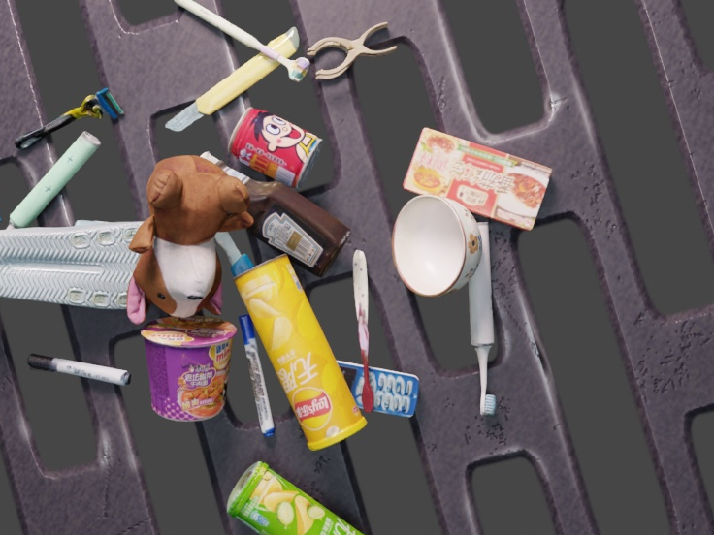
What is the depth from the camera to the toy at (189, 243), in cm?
98.7
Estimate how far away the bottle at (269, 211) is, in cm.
103.0
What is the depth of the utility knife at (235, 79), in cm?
106.1
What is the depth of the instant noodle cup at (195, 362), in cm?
102.8
